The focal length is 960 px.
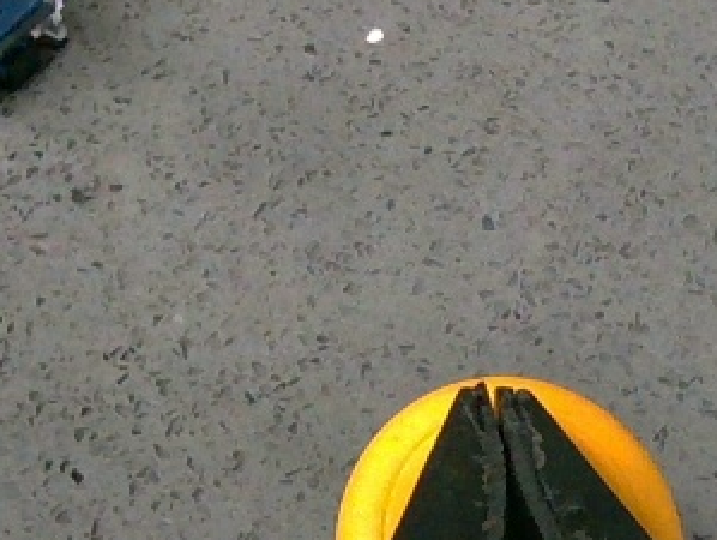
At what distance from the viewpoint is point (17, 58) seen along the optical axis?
21.9cm

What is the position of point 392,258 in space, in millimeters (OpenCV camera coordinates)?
(7, -3, 209)

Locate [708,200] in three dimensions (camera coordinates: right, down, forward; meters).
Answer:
(0.080, -0.016, 0.216)

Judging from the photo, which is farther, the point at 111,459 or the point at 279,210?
the point at 279,210

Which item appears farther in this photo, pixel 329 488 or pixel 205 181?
pixel 205 181

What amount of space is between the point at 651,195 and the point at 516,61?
1.88 inches

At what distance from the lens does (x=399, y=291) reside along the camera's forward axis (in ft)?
0.674

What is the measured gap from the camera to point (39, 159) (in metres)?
0.218

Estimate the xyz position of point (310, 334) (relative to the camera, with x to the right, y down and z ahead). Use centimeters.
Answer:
(-1.0, 1.3, 20.1)

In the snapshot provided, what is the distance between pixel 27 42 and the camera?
221 mm

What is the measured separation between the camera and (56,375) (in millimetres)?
196

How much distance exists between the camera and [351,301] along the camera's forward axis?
20.4 cm

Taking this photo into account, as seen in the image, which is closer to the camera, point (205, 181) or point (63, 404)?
point (63, 404)

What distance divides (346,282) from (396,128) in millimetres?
42

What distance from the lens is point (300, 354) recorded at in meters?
0.199

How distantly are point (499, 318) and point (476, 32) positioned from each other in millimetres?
78

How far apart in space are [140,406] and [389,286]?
0.186 ft

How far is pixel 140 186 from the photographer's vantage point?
0.216m

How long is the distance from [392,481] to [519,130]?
133mm

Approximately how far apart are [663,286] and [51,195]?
0.136m

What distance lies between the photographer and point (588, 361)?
19.9 cm
